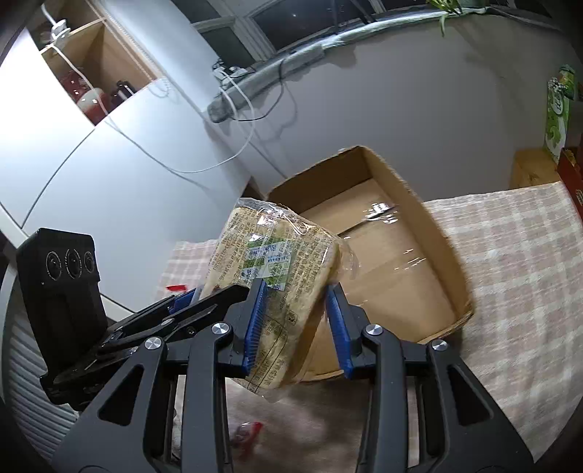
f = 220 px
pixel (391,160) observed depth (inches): 24.3
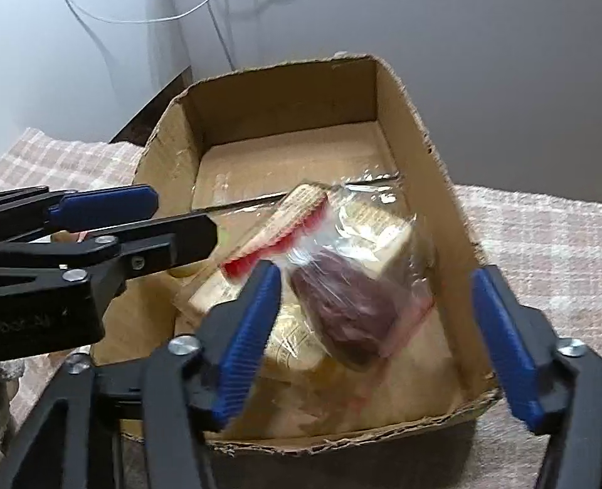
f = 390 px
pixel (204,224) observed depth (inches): 6.1
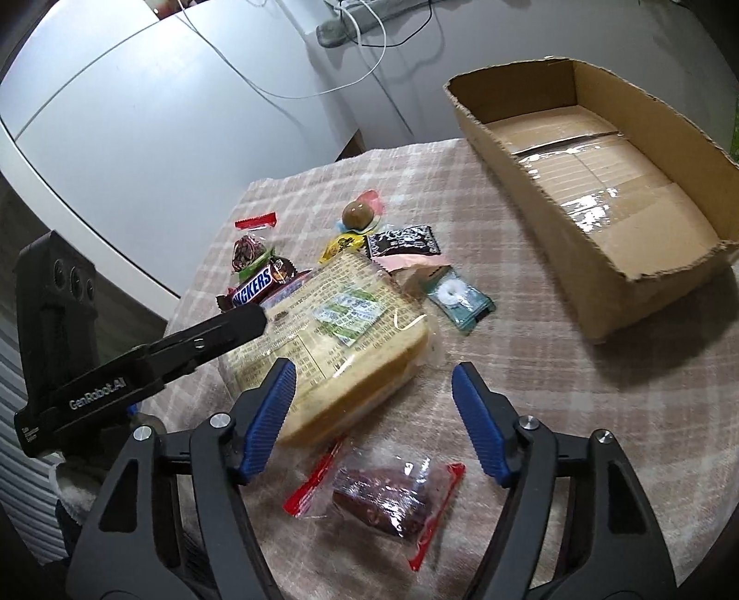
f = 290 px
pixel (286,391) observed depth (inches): 3.8
